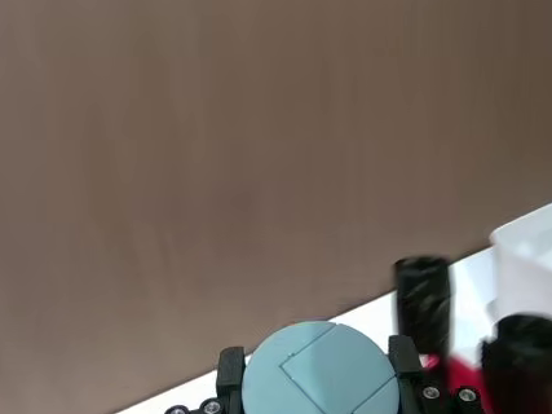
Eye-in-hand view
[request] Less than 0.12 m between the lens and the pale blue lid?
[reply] No.
